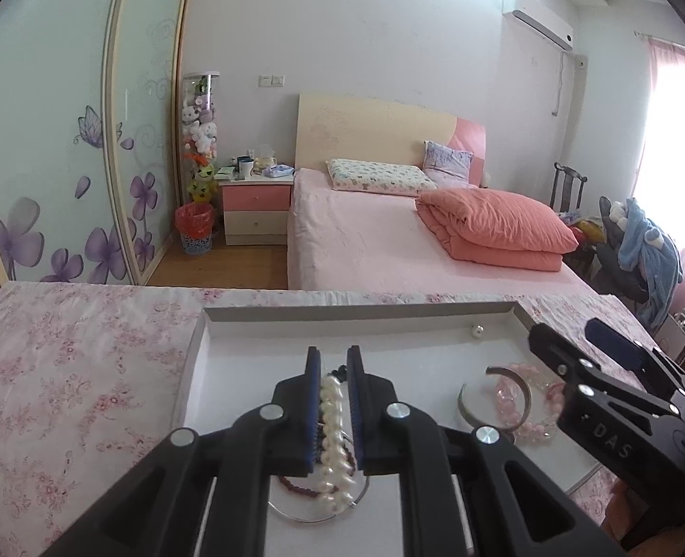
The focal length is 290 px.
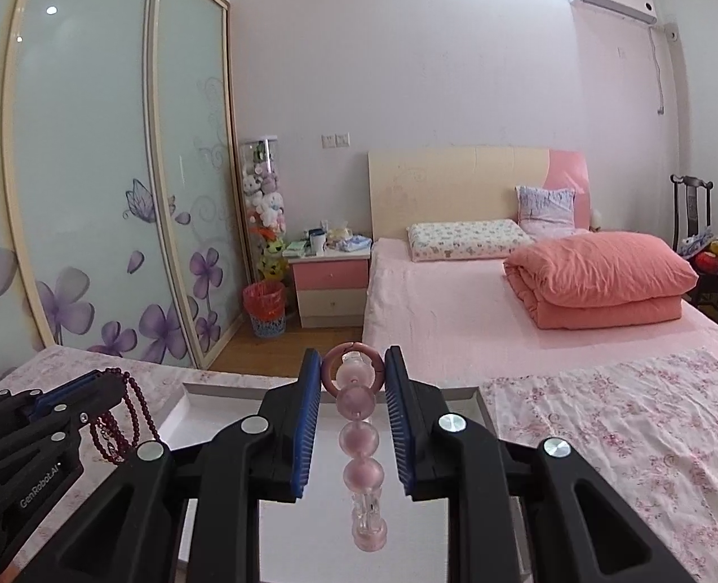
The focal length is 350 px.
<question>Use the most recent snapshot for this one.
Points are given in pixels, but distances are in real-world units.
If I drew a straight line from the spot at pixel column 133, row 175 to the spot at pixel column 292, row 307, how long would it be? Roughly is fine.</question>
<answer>Around 1.3 m</answer>
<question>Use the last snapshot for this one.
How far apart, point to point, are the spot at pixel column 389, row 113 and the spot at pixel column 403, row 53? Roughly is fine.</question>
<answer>Around 0.4 m</answer>
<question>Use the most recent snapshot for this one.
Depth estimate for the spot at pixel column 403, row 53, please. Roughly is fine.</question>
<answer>Around 1.8 m</answer>
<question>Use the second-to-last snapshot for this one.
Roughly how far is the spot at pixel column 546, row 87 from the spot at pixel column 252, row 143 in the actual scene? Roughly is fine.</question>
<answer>Around 2.7 m</answer>
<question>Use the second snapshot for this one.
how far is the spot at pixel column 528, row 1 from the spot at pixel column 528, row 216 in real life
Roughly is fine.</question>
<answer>Around 1.6 m</answer>
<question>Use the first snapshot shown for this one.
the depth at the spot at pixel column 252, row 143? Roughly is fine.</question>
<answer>Around 1.8 m</answer>
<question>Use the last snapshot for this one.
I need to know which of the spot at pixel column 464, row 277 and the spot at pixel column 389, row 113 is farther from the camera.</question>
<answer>The spot at pixel column 389, row 113</answer>
